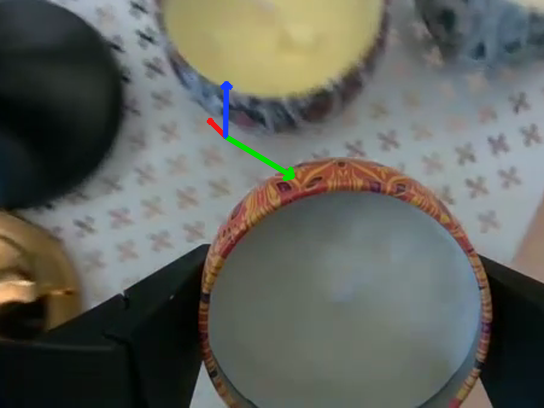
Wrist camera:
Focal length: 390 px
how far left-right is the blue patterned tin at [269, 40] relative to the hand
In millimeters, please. 18 mm left
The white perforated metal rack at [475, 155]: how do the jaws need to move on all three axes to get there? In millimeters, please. 47 mm right, 25 mm up, 26 mm forward
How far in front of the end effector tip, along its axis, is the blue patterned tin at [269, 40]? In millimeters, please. 15 mm
